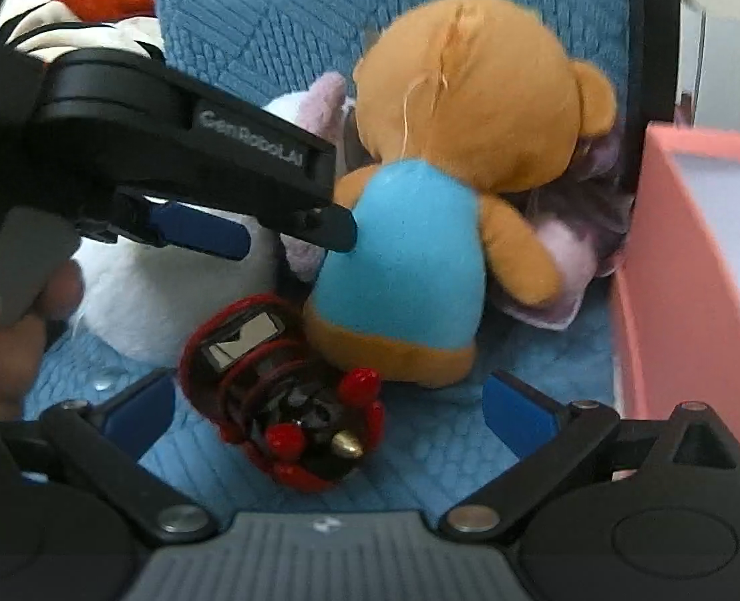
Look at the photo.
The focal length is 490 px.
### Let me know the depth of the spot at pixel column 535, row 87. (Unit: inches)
Its depth is about 7.7 in.

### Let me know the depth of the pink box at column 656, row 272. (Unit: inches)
Its depth is about 7.9 in.

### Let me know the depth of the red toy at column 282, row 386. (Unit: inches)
Its depth is about 7.9 in.

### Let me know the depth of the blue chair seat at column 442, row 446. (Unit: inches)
Its depth is about 8.7 in.

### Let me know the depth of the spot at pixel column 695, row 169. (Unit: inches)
Its depth is about 8.3 in.

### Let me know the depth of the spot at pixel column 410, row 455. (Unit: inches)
Its depth is about 8.6 in.

